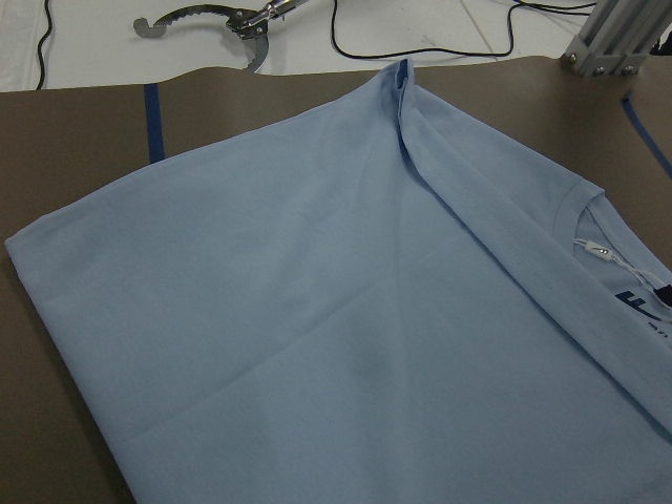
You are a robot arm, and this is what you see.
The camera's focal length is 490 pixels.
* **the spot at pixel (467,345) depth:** 293 mm
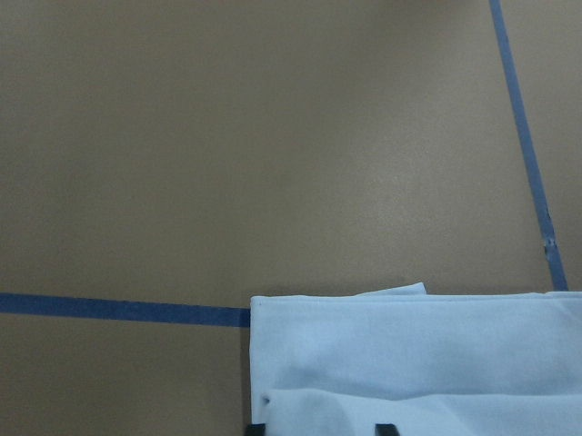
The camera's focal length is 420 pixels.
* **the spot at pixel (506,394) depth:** 227 mm
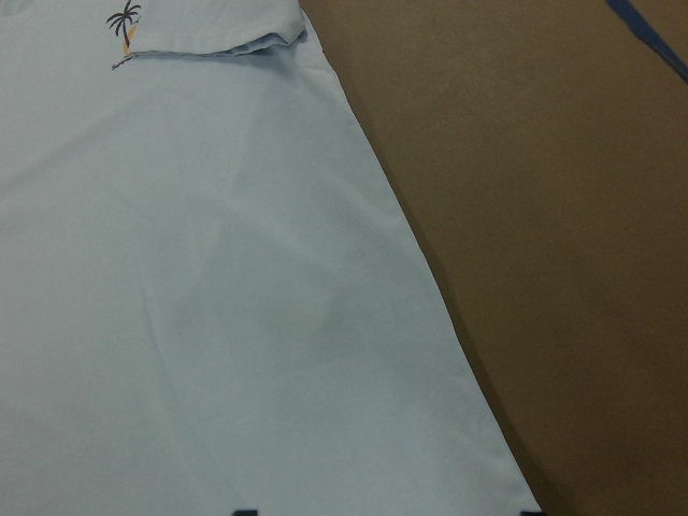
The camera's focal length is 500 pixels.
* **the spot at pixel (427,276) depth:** 294 mm
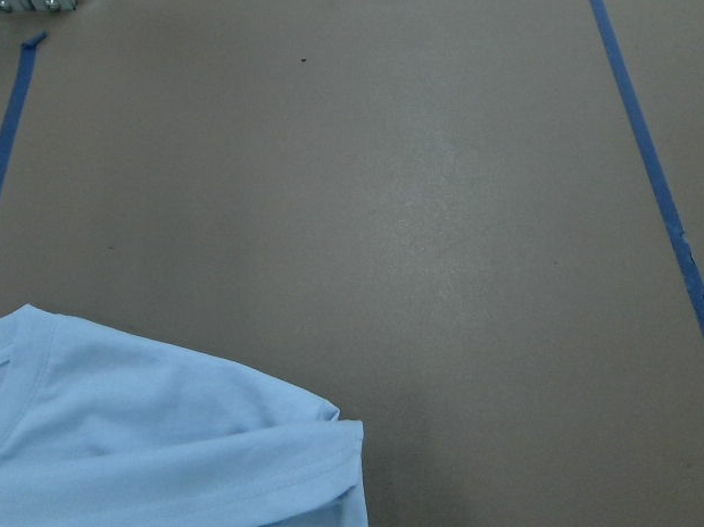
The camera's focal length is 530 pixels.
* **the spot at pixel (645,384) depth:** 270 mm
